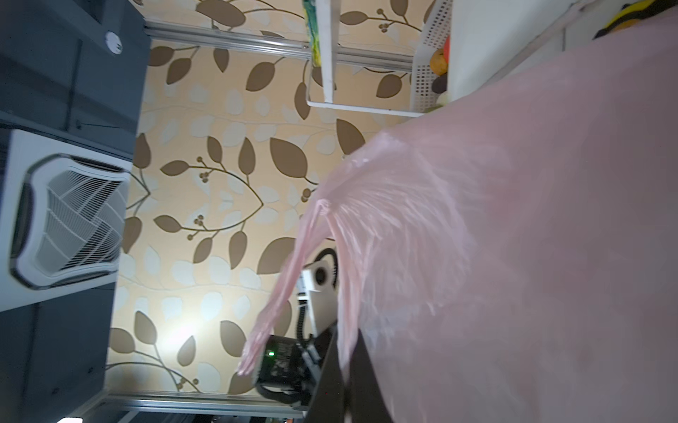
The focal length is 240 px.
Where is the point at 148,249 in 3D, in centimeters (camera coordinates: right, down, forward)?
(-60.2, 12.3, 71.4)

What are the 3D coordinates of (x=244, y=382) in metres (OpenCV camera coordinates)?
(-0.306, 0.494, 0.703)

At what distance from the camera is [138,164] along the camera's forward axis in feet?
2.388

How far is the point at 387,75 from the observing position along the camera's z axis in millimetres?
791

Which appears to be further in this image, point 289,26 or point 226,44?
point 226,44

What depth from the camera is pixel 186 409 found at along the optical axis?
67.4 centimetres

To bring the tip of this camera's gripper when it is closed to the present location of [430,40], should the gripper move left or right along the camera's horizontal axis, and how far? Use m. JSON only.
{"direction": "right", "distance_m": 0.233}

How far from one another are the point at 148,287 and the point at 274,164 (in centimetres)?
50.6

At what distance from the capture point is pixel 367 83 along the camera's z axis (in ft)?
2.577

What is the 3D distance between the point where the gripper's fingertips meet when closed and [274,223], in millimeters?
683

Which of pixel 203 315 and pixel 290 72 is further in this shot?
pixel 290 72

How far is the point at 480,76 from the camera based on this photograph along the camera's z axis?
0.842 feet

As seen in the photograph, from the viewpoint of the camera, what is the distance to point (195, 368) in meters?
0.699

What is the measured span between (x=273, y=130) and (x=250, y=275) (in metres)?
0.433

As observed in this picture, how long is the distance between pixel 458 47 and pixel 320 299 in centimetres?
35.6

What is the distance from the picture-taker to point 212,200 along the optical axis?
0.733 metres

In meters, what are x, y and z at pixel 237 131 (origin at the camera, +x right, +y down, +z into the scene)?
(-0.349, -0.221, 0.751)

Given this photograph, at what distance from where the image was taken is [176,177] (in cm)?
73.2

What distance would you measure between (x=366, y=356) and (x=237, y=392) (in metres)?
0.852

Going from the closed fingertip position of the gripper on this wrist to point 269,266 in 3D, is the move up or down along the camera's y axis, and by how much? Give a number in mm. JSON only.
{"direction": "down", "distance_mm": 127}

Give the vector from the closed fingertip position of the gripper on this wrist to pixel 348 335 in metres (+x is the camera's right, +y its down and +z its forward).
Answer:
(0.001, -0.008, -0.012)

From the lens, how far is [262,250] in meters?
0.732

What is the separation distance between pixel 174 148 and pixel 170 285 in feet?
1.284
